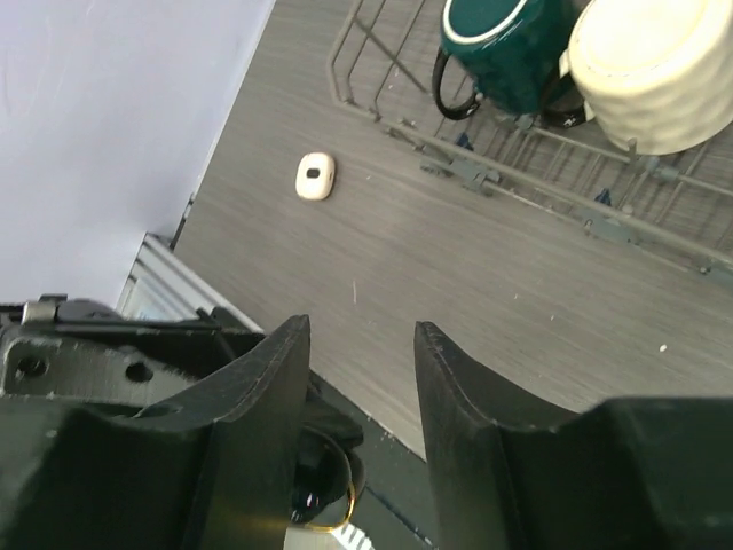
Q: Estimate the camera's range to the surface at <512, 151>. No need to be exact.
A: 40 centimeters
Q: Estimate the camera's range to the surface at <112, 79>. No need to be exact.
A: 56 centimeters
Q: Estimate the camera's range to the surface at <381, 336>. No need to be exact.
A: 45 centimeters
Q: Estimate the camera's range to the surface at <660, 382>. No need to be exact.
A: 33 centimeters
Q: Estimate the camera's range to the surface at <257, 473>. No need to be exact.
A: 8 centimeters
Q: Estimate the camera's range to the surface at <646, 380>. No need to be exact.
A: 33 centimeters
